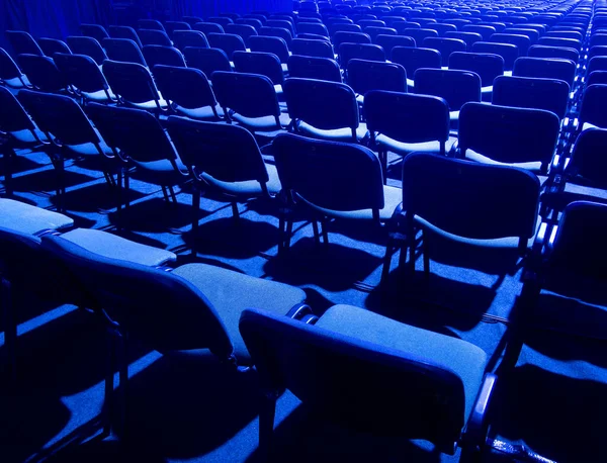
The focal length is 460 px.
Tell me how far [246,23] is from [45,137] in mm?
5929

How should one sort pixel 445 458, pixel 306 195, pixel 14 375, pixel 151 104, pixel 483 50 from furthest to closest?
pixel 483 50, pixel 151 104, pixel 306 195, pixel 14 375, pixel 445 458

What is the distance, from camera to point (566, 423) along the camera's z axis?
6.22ft

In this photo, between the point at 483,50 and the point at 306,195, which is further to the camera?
the point at 483,50

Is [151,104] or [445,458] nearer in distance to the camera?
[445,458]

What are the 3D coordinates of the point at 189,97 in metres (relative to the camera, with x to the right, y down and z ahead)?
(-1.12, -1.32, 4.51)

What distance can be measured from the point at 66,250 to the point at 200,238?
6.45ft

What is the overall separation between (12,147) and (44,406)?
3.28 m

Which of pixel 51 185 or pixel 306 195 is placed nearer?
pixel 306 195

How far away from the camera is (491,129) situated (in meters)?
3.12

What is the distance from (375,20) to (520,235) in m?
8.15

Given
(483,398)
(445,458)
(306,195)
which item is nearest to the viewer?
(483,398)

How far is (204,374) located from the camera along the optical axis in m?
2.18

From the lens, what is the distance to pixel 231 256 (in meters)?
3.11

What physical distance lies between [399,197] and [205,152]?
1.23m

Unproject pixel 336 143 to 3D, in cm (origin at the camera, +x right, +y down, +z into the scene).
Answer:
(16, -44, 230)

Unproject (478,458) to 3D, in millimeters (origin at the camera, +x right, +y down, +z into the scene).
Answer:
(500, 650, 1314)

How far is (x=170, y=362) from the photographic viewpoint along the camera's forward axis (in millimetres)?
2240

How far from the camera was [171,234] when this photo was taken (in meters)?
3.38

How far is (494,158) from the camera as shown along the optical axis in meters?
3.36

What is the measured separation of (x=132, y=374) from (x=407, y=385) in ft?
5.06

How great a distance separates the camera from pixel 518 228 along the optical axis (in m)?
2.14

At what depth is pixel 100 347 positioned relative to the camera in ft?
7.61
